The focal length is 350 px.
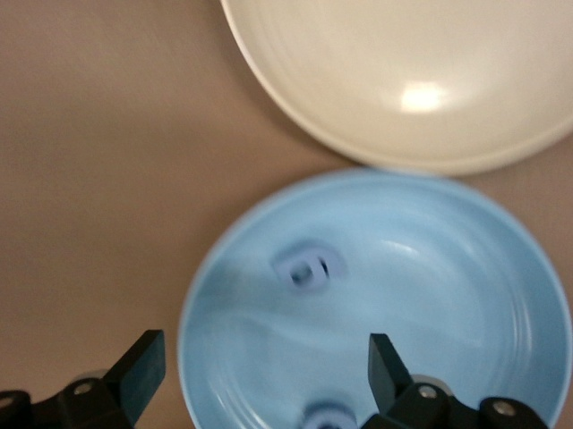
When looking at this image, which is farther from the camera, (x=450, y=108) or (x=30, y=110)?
(x=30, y=110)

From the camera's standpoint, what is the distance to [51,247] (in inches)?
7.59

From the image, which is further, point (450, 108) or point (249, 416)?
point (249, 416)

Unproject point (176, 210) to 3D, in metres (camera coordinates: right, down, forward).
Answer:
(-0.061, -0.004, 0.187)

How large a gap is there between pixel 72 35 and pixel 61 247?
0.367ft

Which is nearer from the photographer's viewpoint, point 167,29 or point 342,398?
point 167,29

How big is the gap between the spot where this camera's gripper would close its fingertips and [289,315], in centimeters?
2.7

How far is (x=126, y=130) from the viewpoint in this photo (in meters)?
0.181

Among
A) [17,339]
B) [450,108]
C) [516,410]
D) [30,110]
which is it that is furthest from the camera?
[17,339]

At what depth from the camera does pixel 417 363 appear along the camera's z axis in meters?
0.189

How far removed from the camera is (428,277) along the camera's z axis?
0.594 feet

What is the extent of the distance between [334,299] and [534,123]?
5.00 inches

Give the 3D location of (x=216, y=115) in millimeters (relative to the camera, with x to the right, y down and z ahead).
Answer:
(-38, -53, 178)

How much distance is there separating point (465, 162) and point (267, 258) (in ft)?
0.352

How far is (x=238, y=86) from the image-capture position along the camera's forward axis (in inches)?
6.89

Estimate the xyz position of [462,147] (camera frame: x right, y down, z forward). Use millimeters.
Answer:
(81, -33, 162)

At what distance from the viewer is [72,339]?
0.202m

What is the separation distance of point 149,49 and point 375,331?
188 millimetres

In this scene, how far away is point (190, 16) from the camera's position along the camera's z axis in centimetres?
17.0

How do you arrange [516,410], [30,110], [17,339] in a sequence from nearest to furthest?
[516,410] < [30,110] < [17,339]

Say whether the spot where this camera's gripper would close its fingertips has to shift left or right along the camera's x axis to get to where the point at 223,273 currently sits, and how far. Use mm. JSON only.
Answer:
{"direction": "left", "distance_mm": 24}

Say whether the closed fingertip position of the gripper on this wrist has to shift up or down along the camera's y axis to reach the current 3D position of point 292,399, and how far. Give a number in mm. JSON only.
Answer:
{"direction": "down", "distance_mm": 41}

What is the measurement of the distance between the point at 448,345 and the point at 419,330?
0.058 ft

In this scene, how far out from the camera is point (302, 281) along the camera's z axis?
18.3cm

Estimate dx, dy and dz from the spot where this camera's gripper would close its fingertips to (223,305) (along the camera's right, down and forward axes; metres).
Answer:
(-0.025, -0.016, 0.019)

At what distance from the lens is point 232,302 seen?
0.606 feet
